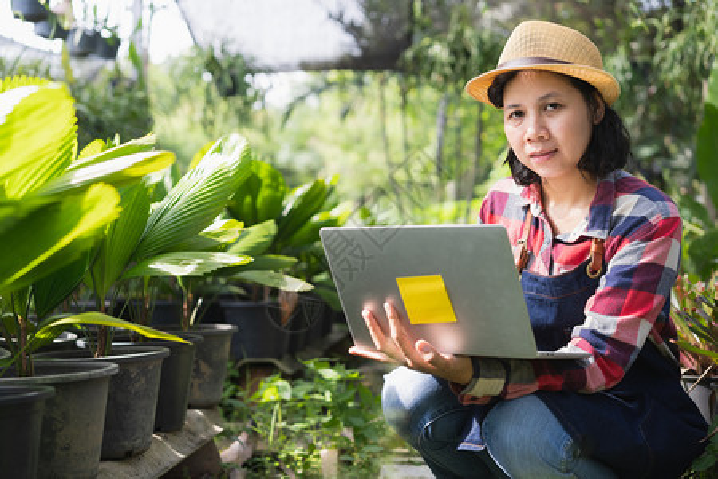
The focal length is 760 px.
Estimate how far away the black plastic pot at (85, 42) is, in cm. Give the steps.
Edge pixels: (65, 41), (98, 41)
Physical size ≈ 15.1 cm
Size in the image = 98 - 65 = 33 px
Depth = focal length · physical size / size in the image = 760 · 15.1 / 33 = 347.8 cm
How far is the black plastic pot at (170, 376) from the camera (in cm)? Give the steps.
Edge pixels: (173, 333), (183, 424)
Physical size ≈ 21.1 cm
Size in the image = √((183 - 173)² + (424 - 333)²) = 92 px
Depth = focal length · physical size / size in the image = 760 · 21.1 / 92 = 174.3 cm
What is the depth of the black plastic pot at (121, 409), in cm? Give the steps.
Edge pixels: (44, 356), (168, 355)
Physical size ≈ 24.2 cm
Size in the image = √((168 - 44)² + (356 - 355)²) = 124 px
Depth = focal length · physical size / size in the image = 760 · 24.2 / 124 = 148.3 cm
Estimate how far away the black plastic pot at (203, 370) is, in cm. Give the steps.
Edge pixels: (203, 323), (203, 408)
Physical size ≈ 23.0 cm
Size in the image = 408 - 323 = 85 px
Depth = focal length · physical size / size in the image = 760 · 23.0 / 85 = 205.6 cm
